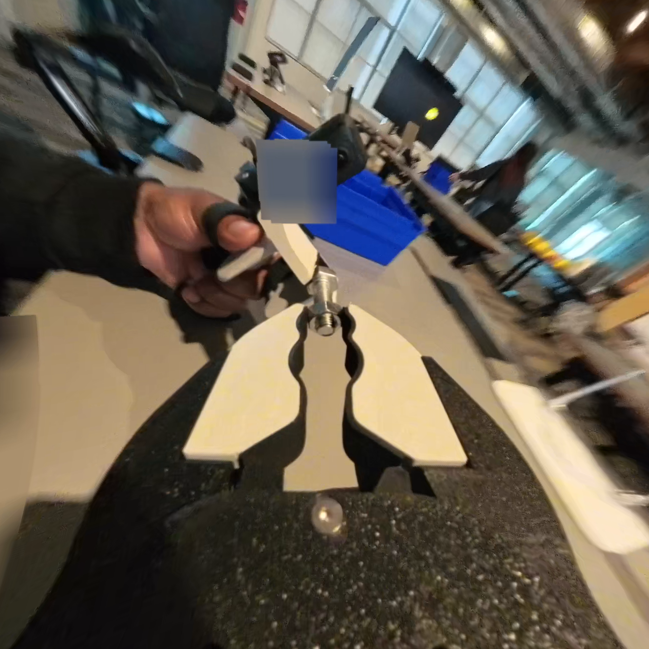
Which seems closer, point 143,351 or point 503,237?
point 143,351

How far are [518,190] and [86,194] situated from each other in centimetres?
379.6

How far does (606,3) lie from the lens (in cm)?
334.9

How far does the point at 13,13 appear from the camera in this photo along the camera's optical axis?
1.949m

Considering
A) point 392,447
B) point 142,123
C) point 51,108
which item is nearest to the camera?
point 392,447

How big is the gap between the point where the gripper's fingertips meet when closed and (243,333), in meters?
0.151

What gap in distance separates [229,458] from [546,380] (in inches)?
89.38

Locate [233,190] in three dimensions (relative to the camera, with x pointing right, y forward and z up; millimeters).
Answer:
(-154, 459, 225)

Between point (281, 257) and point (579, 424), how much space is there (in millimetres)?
2769

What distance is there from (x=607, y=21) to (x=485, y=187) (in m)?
3.003

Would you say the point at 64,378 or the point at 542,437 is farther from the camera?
the point at 542,437

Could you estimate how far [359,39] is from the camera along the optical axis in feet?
5.710

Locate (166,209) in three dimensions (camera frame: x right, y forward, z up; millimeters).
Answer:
(-111, 192, 82)

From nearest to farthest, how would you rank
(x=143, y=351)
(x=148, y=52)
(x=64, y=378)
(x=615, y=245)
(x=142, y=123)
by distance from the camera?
(x=64, y=378) < (x=143, y=351) < (x=148, y=52) < (x=142, y=123) < (x=615, y=245)

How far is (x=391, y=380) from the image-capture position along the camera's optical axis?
0.267 feet

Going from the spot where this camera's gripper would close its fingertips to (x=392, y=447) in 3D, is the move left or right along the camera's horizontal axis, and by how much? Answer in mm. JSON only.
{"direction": "right", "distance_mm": 17}

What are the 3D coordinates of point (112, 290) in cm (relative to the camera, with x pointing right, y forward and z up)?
(-18.0, 23.1, 2.9)

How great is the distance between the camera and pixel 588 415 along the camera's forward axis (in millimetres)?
2007

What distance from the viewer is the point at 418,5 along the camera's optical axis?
468.3cm

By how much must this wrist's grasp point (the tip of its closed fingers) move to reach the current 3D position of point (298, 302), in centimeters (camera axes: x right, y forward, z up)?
(-1.8, 4.4, 0.5)

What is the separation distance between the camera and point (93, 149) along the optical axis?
0.403 meters

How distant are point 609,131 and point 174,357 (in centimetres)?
768.0

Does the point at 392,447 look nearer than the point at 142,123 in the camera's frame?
Yes

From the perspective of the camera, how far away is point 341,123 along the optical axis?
8.21 inches

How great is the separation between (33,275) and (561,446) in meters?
0.649

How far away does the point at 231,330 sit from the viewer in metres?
0.264

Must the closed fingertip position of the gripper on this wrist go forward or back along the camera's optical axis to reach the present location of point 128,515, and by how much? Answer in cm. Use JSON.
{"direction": "back", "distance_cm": 9.2}
